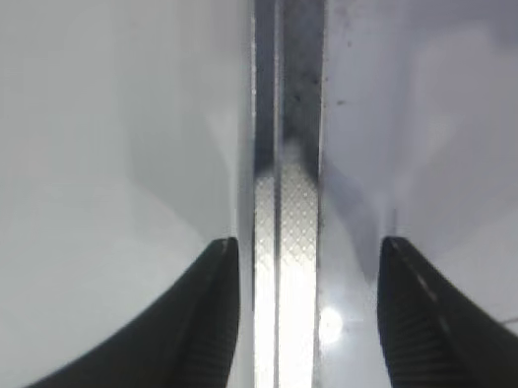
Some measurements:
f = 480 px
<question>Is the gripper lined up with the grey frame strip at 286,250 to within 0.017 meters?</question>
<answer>yes</answer>
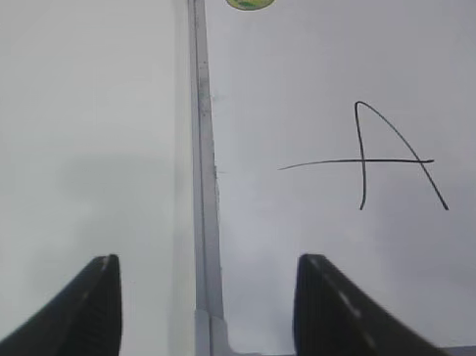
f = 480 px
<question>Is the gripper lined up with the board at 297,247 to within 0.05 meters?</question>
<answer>no</answer>
